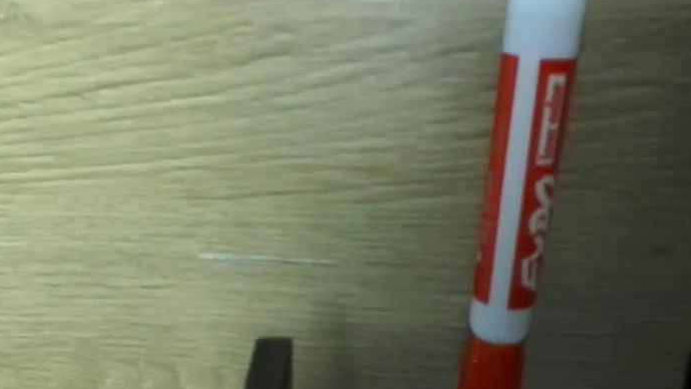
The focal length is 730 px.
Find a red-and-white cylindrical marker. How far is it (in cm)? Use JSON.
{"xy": [517, 199], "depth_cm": 19.1}
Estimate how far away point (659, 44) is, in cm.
18.0
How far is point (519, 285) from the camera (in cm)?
20.1
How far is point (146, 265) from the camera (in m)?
0.228
